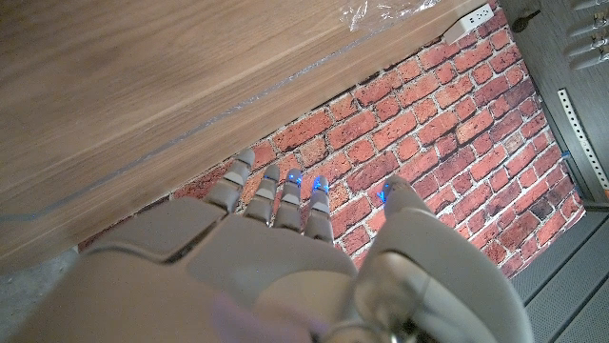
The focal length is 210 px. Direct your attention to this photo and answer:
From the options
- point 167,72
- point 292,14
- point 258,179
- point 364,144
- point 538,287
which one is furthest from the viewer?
point 538,287

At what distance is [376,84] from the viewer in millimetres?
702

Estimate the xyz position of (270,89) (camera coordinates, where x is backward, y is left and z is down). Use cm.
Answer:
(-36.5, 6.5, -14.3)

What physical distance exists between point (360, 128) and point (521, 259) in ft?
2.550

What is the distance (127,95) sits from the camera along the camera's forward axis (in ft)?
0.655

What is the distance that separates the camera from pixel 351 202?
25.55 inches

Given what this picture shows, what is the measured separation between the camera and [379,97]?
0.699m

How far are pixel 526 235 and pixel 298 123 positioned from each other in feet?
3.119

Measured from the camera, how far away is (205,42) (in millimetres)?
198

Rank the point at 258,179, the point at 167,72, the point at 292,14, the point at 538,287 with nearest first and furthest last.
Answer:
the point at 167,72, the point at 292,14, the point at 258,179, the point at 538,287

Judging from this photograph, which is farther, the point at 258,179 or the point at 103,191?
the point at 258,179

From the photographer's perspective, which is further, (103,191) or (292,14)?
(103,191)

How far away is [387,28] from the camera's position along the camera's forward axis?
0.419 m

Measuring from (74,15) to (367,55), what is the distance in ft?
1.623

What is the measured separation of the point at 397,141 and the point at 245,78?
0.557 metres

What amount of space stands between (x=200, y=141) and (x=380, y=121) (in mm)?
541

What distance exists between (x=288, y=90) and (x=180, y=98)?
0.213m

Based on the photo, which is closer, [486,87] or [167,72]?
[167,72]

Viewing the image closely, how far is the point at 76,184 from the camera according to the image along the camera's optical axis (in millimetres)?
280

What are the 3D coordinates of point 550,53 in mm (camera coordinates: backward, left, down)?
(-1488, -1700, -810)

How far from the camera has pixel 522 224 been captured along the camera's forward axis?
0.809 m

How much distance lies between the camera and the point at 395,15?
1.267ft

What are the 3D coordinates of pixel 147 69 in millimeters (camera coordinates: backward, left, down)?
(-187, 142, -90)
